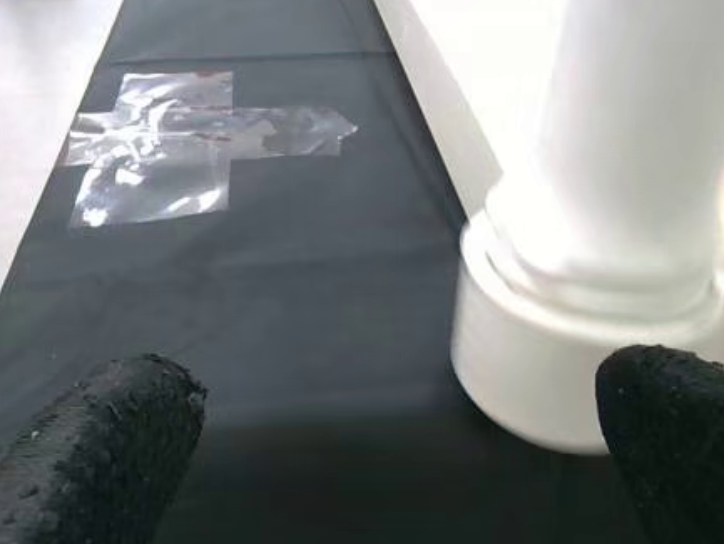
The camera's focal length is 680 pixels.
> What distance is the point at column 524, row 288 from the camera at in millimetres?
155mm.
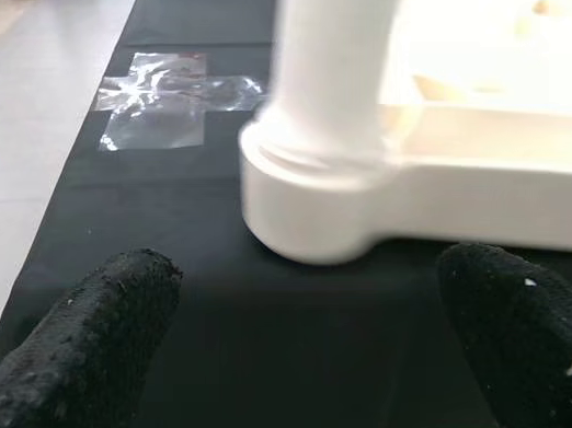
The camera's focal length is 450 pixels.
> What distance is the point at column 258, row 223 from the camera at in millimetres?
194mm.
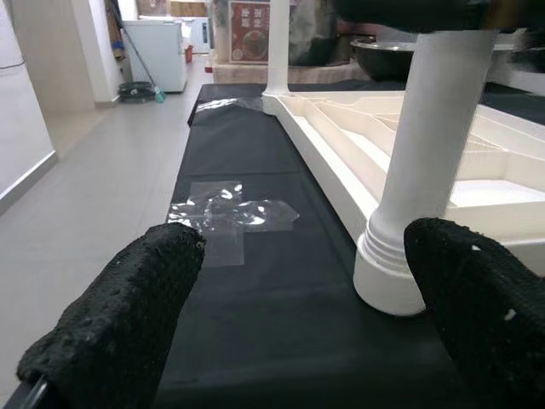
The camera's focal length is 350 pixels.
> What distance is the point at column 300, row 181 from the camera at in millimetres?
425mm.
